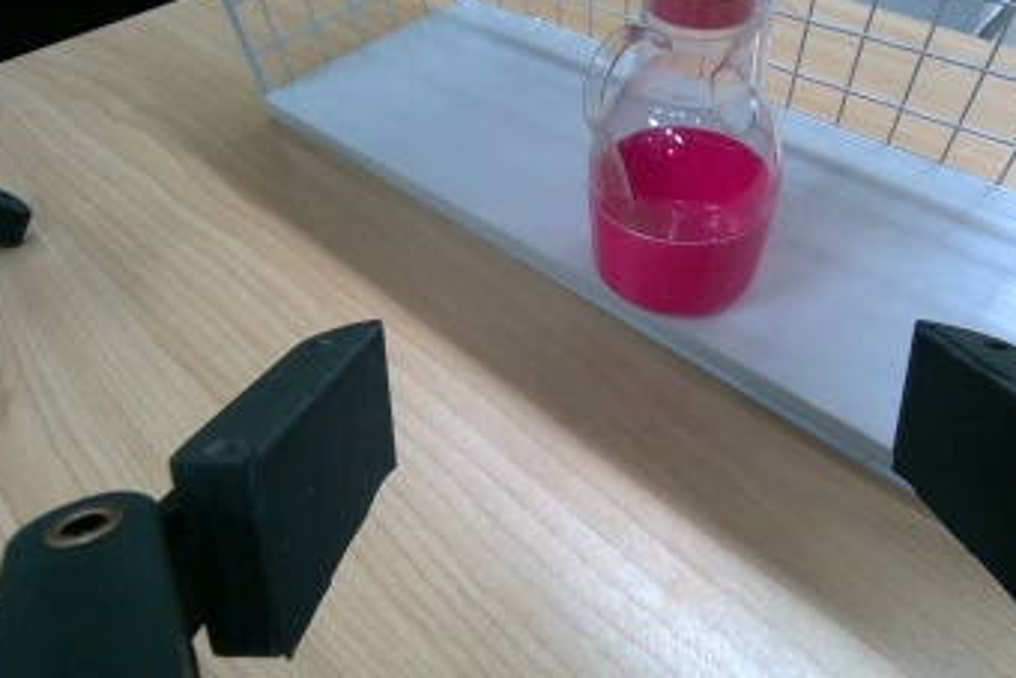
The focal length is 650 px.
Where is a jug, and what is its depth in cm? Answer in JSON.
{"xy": [682, 156], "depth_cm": 18.9}
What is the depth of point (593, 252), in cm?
24.2
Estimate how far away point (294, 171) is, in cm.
32.8
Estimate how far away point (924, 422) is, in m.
0.094
